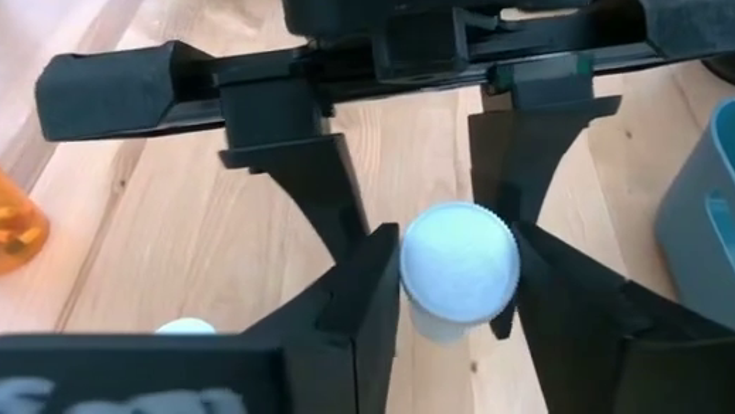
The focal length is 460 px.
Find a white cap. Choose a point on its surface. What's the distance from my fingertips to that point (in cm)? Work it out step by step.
Where the fingertips would meet: at (452, 239), depth ≈ 10.9 cm
White cap: at (459, 264), depth ≈ 9.6 cm
Forward = object depth - fingertip depth = 9.6 - 10.9 = -1.3 cm
Right of the fingertips ≈ 0.0 cm
Down from the fingertips ≈ 0.3 cm
Straight-line distance = √(forward² + right² + down²) = √((-1.3)² + 0.0² + 0.3²) = 1.3 cm
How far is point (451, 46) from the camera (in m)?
0.092
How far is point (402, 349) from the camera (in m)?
0.217
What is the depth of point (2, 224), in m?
0.202
